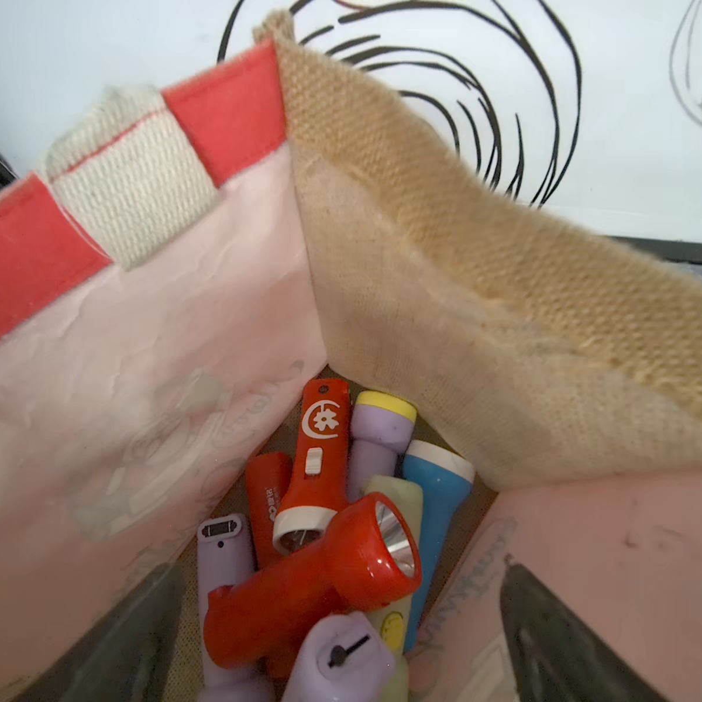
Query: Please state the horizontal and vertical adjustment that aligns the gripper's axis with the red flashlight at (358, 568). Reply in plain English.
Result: Move the gripper 0.3 inches right and 2.9 inches down.
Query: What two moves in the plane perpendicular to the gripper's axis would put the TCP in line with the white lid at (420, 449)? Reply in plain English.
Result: The sideways and vertical offset from the gripper's axis to the white lid at (420, 449) is 2.1 inches right and 3.2 inches down.
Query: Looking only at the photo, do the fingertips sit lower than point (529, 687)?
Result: No.
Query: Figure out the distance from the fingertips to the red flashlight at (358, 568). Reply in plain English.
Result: That's about 3.6 inches.
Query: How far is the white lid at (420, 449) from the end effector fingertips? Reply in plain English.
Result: That's about 6.8 inches.
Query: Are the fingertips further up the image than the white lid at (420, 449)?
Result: No.
